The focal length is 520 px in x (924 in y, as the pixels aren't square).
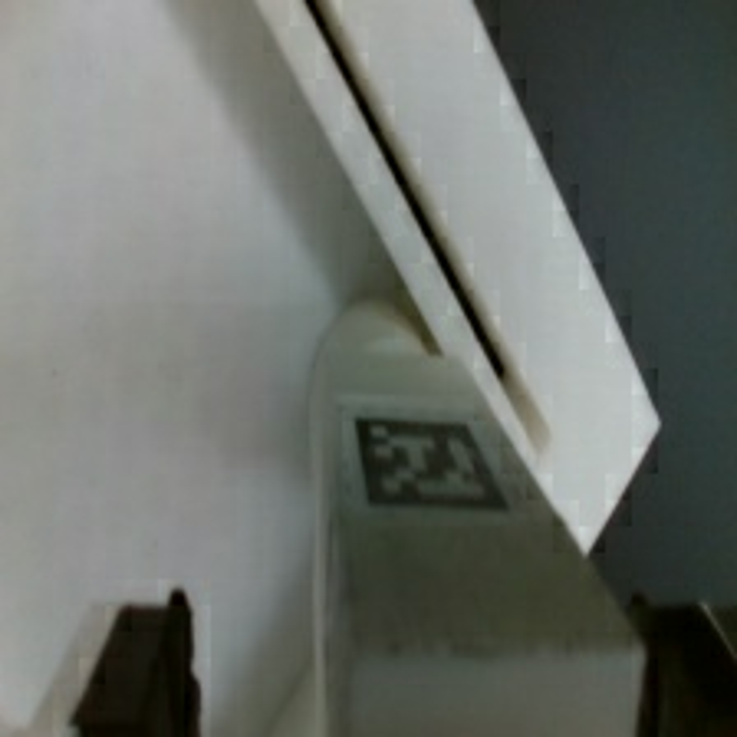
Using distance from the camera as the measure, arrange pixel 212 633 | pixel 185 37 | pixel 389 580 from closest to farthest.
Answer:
pixel 389 580 → pixel 185 37 → pixel 212 633

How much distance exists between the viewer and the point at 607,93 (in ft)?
0.444

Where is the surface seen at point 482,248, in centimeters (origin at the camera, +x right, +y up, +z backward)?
(2.2, 1.3, -10.6)

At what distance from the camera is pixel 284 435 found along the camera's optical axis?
131 millimetres

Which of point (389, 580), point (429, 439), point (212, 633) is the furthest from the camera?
point (212, 633)

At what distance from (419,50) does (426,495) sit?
5.0cm

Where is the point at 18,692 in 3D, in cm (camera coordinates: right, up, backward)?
(-9.0, -4.7, -13.1)

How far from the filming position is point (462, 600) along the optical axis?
6.0cm

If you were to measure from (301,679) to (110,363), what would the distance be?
6.7 cm

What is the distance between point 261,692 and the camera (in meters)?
0.141

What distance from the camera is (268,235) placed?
0.123 meters

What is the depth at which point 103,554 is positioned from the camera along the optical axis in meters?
0.129

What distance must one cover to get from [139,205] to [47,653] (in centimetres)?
6.9

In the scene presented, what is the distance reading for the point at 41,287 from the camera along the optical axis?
0.118 m

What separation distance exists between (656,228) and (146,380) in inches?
5.31

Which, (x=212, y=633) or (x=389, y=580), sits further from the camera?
(x=212, y=633)

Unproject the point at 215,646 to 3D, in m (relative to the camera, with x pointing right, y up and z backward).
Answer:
(-0.042, -0.042, -0.137)

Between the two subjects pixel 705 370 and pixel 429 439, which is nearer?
pixel 429 439

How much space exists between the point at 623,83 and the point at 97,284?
0.133 m

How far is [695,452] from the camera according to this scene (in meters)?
0.156

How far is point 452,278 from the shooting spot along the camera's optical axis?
0.109 meters

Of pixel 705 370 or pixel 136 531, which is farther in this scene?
pixel 705 370

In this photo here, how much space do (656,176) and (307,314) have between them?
0.096 meters
